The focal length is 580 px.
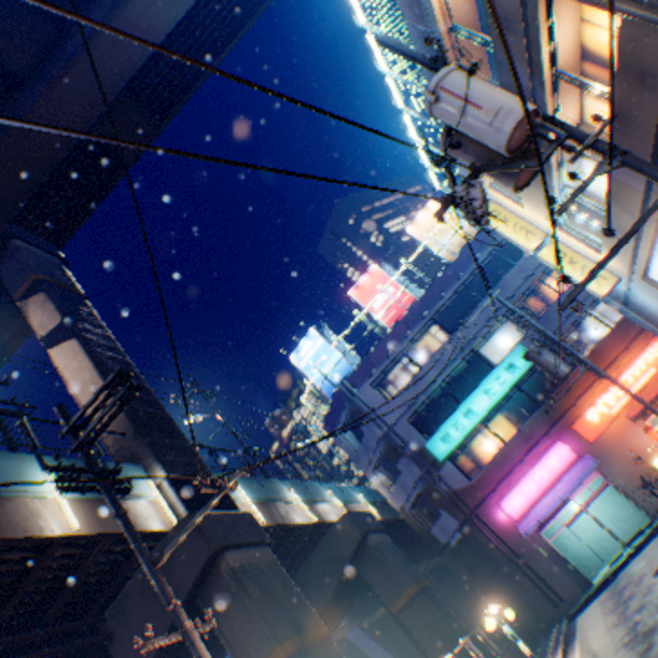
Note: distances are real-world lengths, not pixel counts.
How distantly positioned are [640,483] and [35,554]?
27256 mm

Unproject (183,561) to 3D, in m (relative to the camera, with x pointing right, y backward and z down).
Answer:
(-4.25, -16.77, 6.50)

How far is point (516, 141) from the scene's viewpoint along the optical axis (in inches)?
353

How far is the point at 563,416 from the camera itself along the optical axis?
32.0m

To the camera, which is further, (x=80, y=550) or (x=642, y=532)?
(x=642, y=532)

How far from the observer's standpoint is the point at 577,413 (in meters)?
32.1

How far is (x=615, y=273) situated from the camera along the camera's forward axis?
2048 cm

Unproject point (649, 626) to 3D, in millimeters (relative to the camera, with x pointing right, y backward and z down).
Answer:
(7440, -15471, 6921)

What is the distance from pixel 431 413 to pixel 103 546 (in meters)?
23.0

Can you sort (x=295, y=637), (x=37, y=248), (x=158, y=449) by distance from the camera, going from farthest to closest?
(x=37, y=248)
(x=158, y=449)
(x=295, y=637)

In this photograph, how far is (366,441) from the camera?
119ft

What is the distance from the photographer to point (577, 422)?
31827mm

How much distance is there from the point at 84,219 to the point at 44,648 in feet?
63.2

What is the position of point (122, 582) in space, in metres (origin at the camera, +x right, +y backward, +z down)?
(-6.36, -17.69, 7.58)

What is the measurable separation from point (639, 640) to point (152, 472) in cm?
1355

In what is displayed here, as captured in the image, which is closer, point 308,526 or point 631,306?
point 631,306

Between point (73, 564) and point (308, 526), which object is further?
point (308, 526)

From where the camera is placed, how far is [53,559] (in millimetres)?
14464

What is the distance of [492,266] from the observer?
35.9 meters

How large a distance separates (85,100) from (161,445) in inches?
559

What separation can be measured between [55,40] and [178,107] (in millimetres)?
7098

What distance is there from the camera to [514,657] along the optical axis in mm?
25105

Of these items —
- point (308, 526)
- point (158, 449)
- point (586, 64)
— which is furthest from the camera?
point (308, 526)
